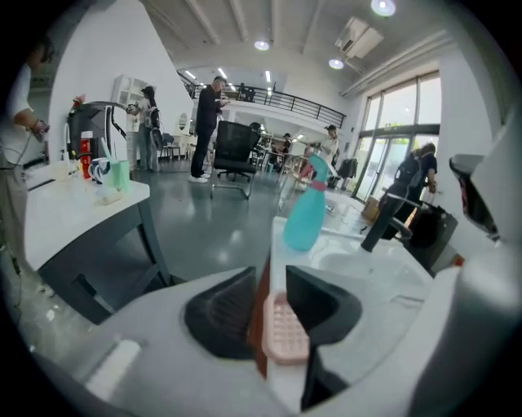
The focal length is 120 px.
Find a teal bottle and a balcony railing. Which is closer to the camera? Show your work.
Teal bottle: at (305, 221), depth ~ 24.0 cm
Balcony railing: at (249, 94), depth ~ 428.6 cm
Compare the depths: 24.0 < 428.6
Closer to the camera: teal bottle
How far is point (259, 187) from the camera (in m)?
2.219
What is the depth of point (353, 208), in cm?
257.6
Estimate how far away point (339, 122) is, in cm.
453.6
